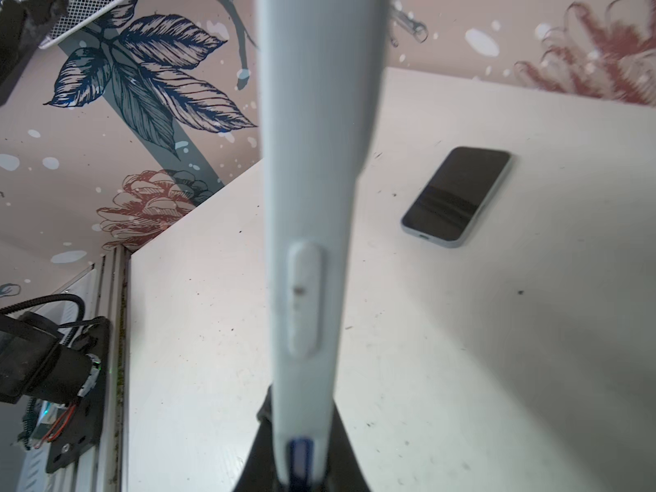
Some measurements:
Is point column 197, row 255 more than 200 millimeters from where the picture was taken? yes
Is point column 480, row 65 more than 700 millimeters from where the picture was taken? no
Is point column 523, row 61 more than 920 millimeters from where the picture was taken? no
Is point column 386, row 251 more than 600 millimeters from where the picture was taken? no
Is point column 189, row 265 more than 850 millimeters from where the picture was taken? no
